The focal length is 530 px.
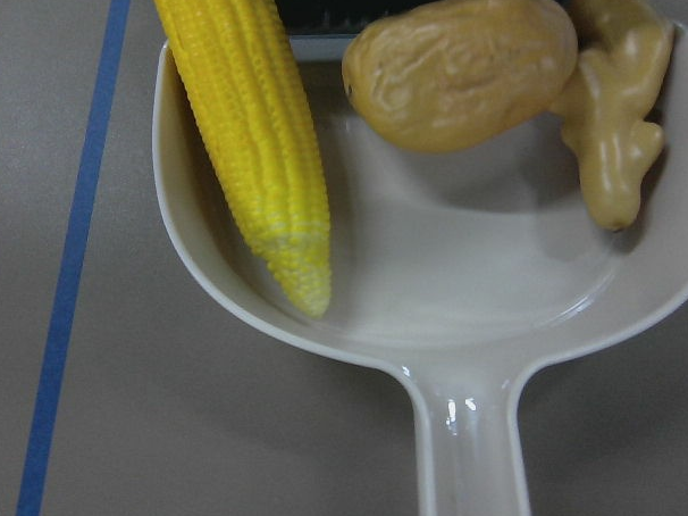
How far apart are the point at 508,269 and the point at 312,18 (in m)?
0.15

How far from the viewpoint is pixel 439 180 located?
0.793ft

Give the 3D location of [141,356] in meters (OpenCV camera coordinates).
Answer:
(-0.089, 0.043, 0.232)

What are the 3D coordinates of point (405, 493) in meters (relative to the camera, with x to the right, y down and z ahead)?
(0.025, 0.096, 0.216)

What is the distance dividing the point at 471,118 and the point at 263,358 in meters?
0.13

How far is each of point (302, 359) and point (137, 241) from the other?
0.09m

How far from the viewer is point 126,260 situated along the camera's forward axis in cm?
24.2

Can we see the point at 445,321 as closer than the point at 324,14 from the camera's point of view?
Yes

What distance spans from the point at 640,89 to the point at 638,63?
0.038 ft

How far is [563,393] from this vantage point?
0.22 m

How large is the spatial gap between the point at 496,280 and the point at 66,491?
0.667 feet

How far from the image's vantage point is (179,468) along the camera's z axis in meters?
0.22

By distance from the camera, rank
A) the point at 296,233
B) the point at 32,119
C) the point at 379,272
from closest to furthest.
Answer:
1. the point at 296,233
2. the point at 379,272
3. the point at 32,119

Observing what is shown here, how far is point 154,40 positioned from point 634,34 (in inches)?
8.85

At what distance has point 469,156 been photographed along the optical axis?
0.24m

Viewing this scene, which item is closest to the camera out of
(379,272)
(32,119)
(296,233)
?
(296,233)

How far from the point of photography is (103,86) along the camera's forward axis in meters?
0.26

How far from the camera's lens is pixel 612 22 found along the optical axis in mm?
228

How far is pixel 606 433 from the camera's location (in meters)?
0.22

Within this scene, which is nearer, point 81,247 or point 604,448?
point 604,448

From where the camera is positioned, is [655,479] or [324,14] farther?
[324,14]

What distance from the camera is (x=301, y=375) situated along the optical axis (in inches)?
8.97

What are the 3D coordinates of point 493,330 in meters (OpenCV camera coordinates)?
(0.064, 0.031, 0.226)
